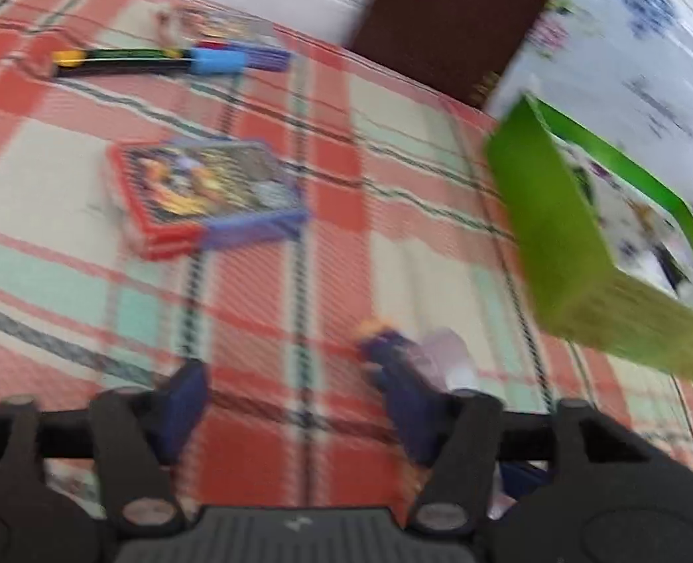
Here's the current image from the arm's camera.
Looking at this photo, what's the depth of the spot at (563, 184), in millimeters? 316 mm.
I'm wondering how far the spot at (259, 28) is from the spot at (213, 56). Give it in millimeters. 77 mm.
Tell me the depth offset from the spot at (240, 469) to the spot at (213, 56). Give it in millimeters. 133 mm.
